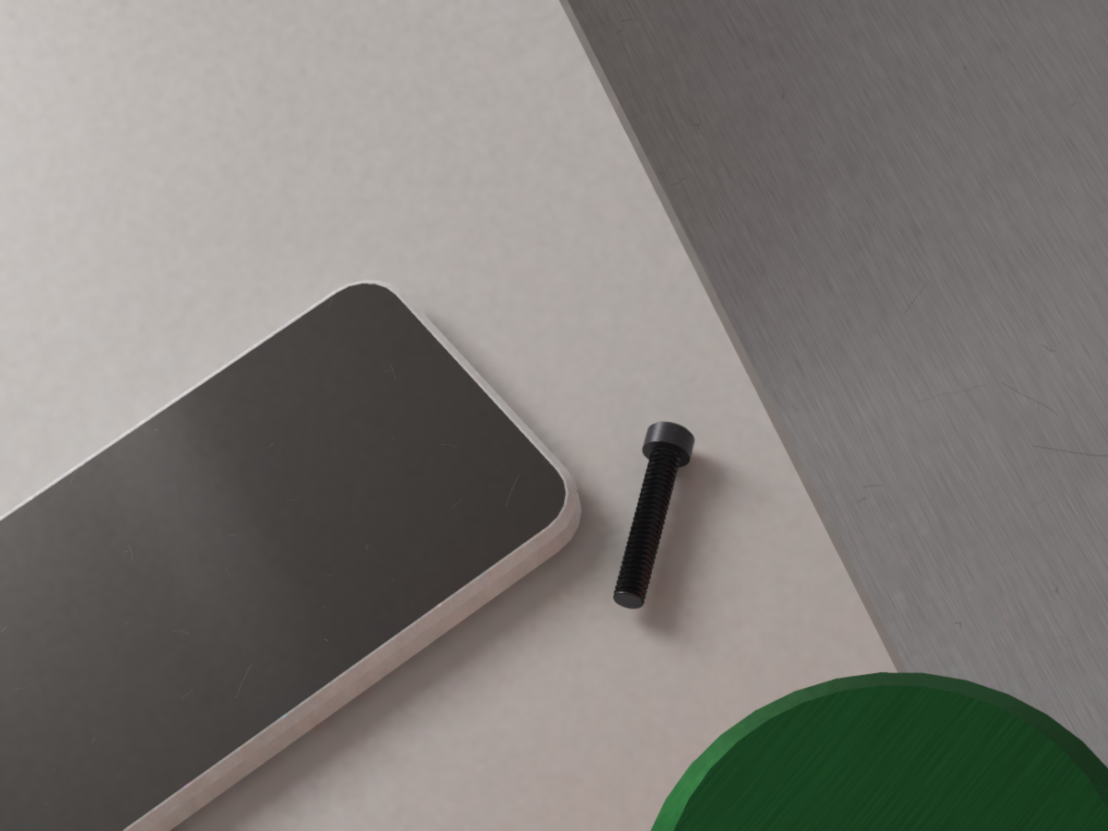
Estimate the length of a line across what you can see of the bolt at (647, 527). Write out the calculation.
Physical size ≈ 3.7 cm
Edge pixels: (627, 608), (673, 423)
Apparent size = √((673 − 627)² + (608 − 423)²) = 191 px
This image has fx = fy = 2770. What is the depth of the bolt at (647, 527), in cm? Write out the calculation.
Distance = focal length × physical size / apparent size = 2770 × 3.7 / 191 = 53.7 cm
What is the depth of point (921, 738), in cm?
35.5
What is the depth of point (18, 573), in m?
0.53
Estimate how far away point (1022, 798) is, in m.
0.35
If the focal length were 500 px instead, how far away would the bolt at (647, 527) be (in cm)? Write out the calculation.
Distance = focal length × physical size / apparent size = 500 × 3.7 / 191 = 9.7 cm
